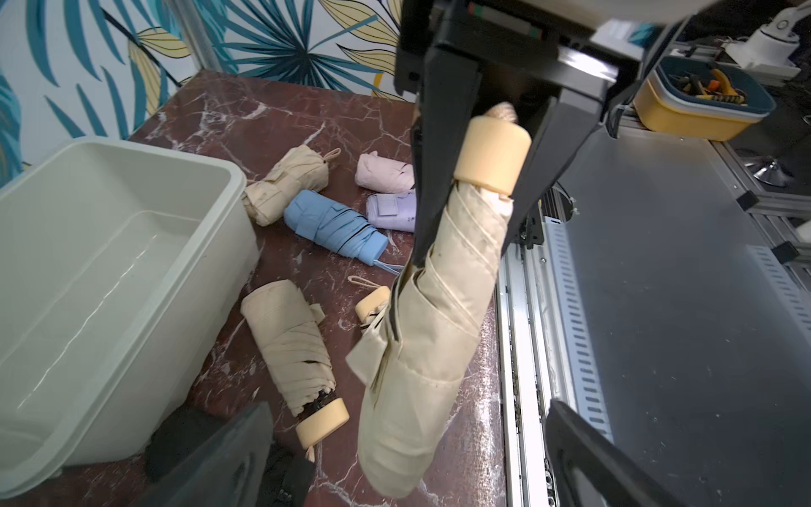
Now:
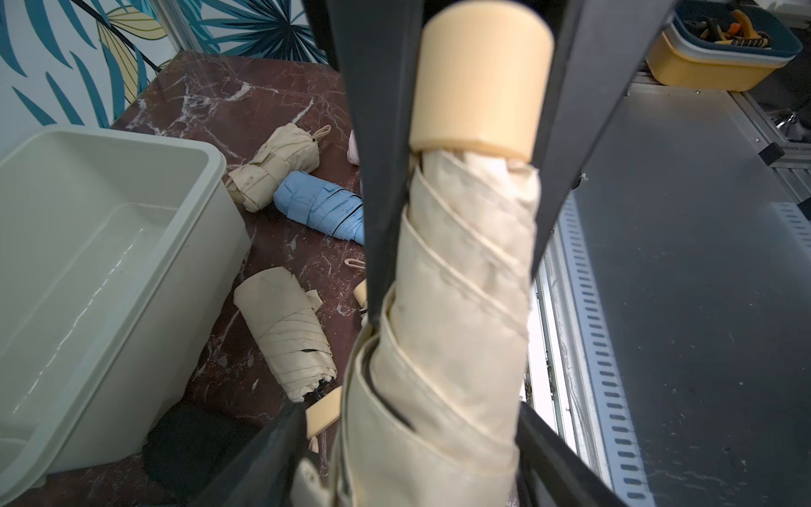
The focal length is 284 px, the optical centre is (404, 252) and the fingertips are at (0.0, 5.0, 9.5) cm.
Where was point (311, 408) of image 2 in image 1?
[308, 419]
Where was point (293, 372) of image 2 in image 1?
[294, 381]
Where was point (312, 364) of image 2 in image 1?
[313, 375]
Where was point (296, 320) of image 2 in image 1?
[300, 331]
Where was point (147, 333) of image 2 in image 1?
[163, 336]
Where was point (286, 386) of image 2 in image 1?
[286, 395]
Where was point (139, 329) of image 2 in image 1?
[156, 332]
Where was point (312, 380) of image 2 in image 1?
[312, 391]
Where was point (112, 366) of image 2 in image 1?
[130, 365]
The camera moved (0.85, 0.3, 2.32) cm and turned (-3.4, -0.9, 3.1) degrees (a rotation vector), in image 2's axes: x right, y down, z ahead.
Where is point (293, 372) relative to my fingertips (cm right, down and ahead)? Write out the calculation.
Match in image 1: (294, 381)
Lens distortion: small
With the camera's turn undone = (294, 381) rotated by (3.4, 0.9, -3.1) degrees = (308, 366)
Parallax in x = 308 − 293 = 15 px
Pixels from centre = 308 − 404 = -96 px
Depth = (focal length × move right − pixels from centre × move ahead) ÷ parallax = (284 × 0.85 − (-96) × 2.32) ÷ 15 = (241.4 − (-222.72)) ÷ 15 = 464.12 ÷ 15 = 30.9 cm
Right of the camera ≈ -12.1 cm
Down from the camera ≈ 12.2 cm
Offset = (right, down, depth) − fingertips = (-12.1, 12.2, 30.9) − (0.0, 5.0, 9.5) = (-12.1, 7.2, 21.4) cm
Between the fingers? no
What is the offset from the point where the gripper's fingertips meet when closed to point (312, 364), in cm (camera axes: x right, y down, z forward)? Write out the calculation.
Match in image 1: (313, 375)
Lens distortion: small
With the camera's turn undone = (313, 375) rotated by (3.4, 0.9, -3.1) degrees = (326, 359)
Parallax in x = 326 − 312 = 14 px
Pixels from centre = 326 − 404 = -78 px
Depth = (focal length × move right − pixels from centre × move ahead) ÷ parallax = (284 × 0.85 − (-78) × 2.32) ÷ 14 = (241.4 − (-180.96)) ÷ 14 = 422.36 ÷ 14 = 30.2 cm
Right of the camera ≈ -9.8 cm
Down from the camera ≈ 11.2 cm
Offset = (right, down, depth) − fingertips = (-9.8, 11.2, 30.2) − (0.0, 5.0, 9.5) = (-9.8, 6.2, 20.7) cm
Between the fingers? no
